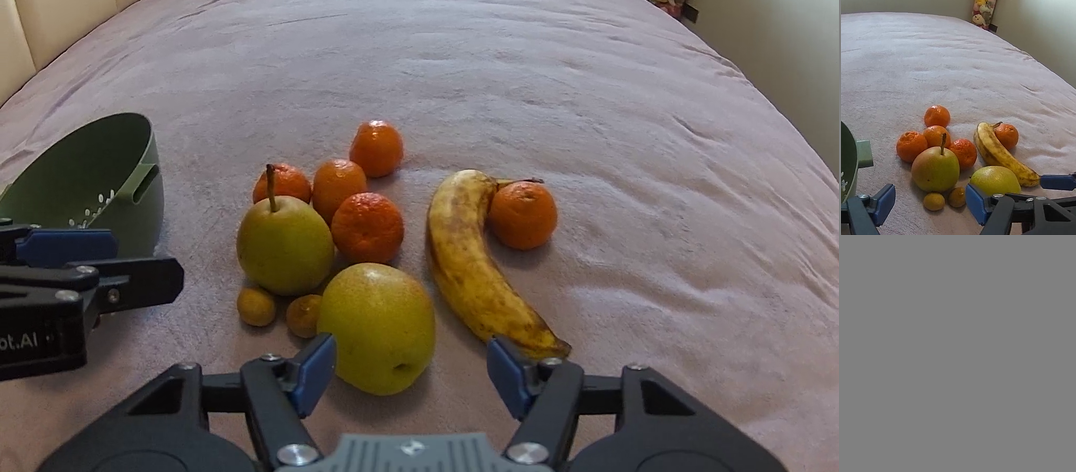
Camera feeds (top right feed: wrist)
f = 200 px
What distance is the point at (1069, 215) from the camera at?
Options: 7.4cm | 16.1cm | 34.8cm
7.4cm
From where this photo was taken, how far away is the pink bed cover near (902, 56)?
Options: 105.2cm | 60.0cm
60.0cm
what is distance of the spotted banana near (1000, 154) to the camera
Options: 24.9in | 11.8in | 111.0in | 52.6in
11.8in
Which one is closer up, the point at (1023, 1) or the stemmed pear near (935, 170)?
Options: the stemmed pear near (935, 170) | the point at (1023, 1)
the stemmed pear near (935, 170)
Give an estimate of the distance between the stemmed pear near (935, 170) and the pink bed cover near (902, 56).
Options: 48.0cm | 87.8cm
48.0cm
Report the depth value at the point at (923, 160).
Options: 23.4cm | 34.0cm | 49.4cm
23.4cm
